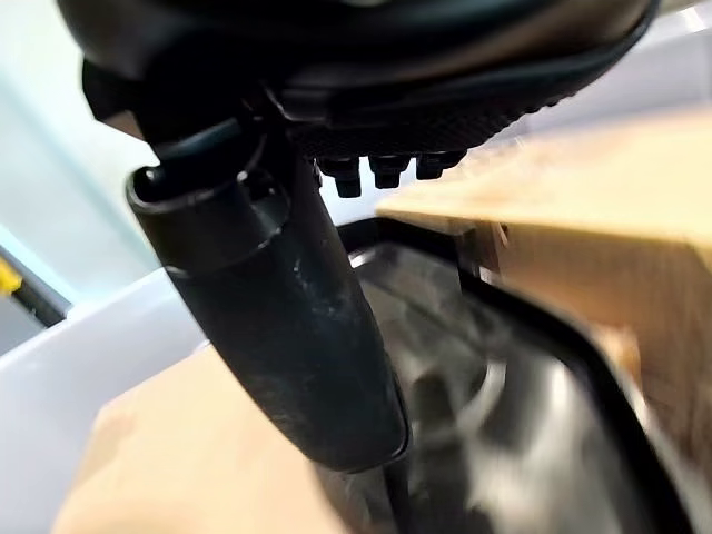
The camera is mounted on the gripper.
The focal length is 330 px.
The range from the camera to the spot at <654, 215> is 11.4cm.
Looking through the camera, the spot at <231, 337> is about 6.4cm away.
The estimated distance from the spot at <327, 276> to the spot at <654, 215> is 12.1cm.
